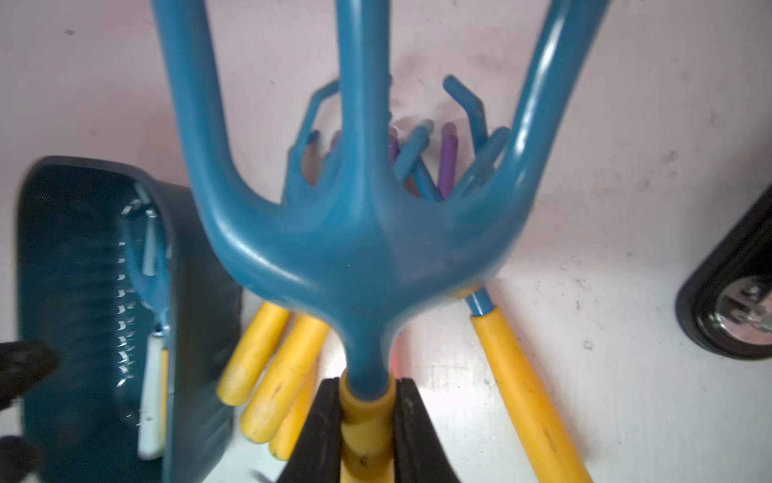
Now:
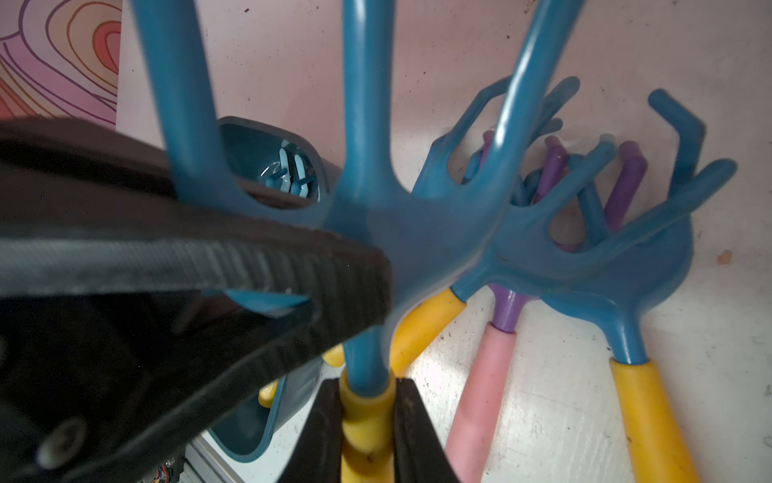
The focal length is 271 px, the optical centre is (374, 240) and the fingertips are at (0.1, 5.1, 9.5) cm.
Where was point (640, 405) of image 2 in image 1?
[495, 348]
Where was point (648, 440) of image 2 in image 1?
[506, 375]
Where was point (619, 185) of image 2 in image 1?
[443, 159]
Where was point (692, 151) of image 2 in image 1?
[480, 124]
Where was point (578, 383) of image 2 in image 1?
[457, 344]
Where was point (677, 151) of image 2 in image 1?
[470, 126]
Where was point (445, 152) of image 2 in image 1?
[298, 157]
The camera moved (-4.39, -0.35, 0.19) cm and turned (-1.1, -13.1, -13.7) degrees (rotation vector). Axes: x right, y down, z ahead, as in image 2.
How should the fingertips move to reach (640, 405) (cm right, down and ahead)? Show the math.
Match in image 1: (495, 348)
Lens distortion: small
With the camera's turn undone = (495, 348) rotated by (1.1, 13.1, 13.7) degrees = (543, 392)
Parallax in x = 543 − 640 = -97 px
Pixels from centre = 543 − 374 = 169 px
Depth = (focal length × move right − pixels from centre × move ahead) / parallax = (271 × (-4.39) − 169 × 0.19) / (-97) = (-1189.69 − 32.11) / (-97) = -1221.8 / (-97) = 12.6 cm
Right of the camera ≈ 12.4 cm
Down from the camera ≈ 7.2 cm
From the fingertips = (right, down, depth) − fingertips = (12.4, 7.2, 12.6) − (0.1, 5.1, 9.5) = (12.3, 2.1, 3.1) cm
Is that point where the fingertips would close? no
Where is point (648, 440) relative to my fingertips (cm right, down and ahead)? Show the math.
Match in image 1: (506, 375)
Lens distortion: small
With the camera's turn undone = (506, 375) rotated by (1.1, 13.1, 13.7) degrees = (548, 425)
Parallax in x = 548 − 648 = -100 px
Pixels from centre = 548 − 374 = 174 px
Depth = (focal length × move right − pixels from centre × move ahead) / parallax = (271 × (-4.39) − 174 × 0.19) / (-100) = (-1189.69 − 33.06) / (-100) = -1222.75 / (-100) = 12.2 cm
Right of the camera ≈ 12.4 cm
Down from the camera ≈ 8.4 cm
From the fingertips = (right, down, depth) − fingertips = (12.4, 8.4, 12.2) − (0.1, 5.1, 9.5) = (12.3, 3.3, 2.7) cm
Is that point where the fingertips would close? no
